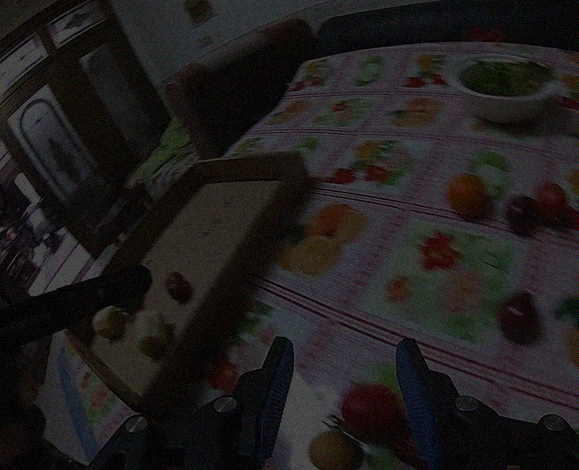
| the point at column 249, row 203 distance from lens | 0.364 m. |
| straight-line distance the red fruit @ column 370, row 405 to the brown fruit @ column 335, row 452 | 0.032 m. |
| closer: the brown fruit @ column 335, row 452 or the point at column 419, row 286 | The brown fruit @ column 335, row 452. |
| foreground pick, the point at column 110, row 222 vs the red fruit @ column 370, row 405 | The red fruit @ column 370, row 405. |
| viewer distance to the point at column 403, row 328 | 0.184 m. |
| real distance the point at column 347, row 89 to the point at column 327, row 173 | 0.241 m. |
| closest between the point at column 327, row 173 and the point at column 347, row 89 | The point at column 327, row 173. |
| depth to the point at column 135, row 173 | 2.354 m. |
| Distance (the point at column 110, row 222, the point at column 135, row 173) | 0.781 m. |
